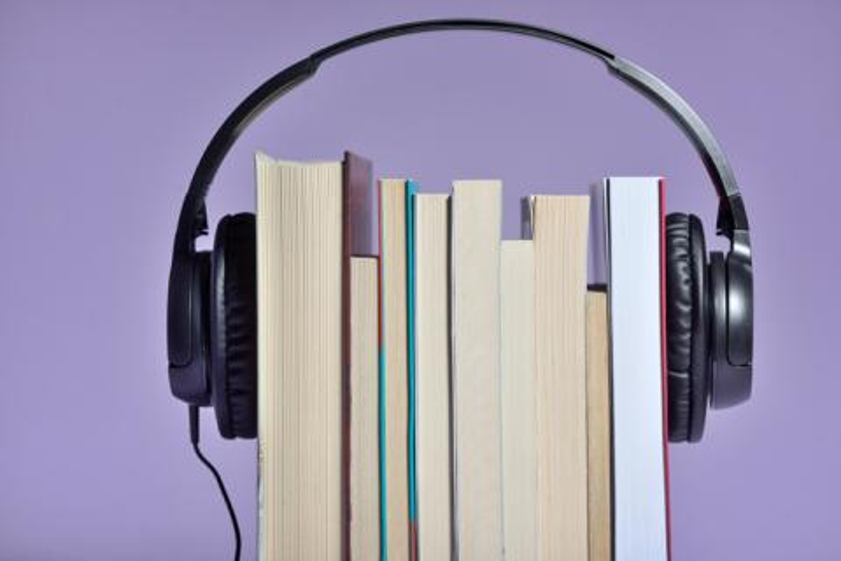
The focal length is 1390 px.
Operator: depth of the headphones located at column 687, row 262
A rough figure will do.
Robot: Roughly 51 cm.
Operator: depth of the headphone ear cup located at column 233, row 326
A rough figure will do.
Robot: Roughly 51 cm.
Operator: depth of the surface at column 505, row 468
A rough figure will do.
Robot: Roughly 51 cm.
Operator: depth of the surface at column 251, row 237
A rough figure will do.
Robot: Roughly 51 cm.
